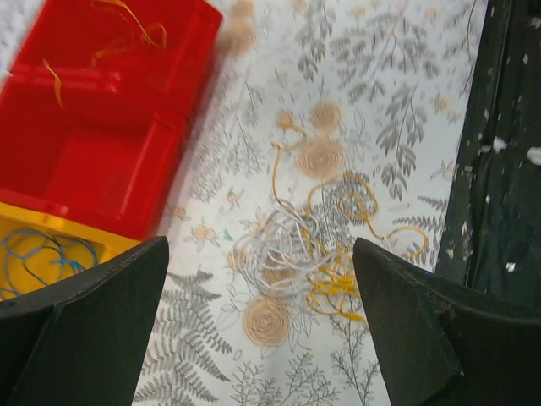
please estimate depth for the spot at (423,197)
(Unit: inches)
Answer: 10.4 inches
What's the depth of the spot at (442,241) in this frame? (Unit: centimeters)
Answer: 25.5 centimeters
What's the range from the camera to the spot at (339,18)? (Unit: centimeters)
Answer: 33.3 centimeters
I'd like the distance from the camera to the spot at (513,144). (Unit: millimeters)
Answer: 261 millimeters
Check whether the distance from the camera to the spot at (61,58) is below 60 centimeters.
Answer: Yes
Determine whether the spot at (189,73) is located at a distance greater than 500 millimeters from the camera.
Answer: No
